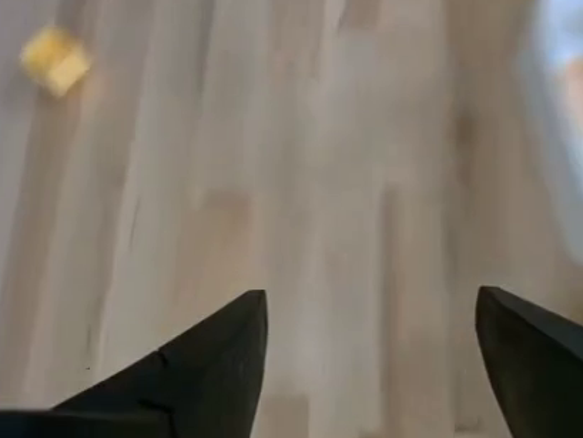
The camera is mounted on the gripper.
The distance from the fingertips to the yellow building block at 53,54 is 13 in.
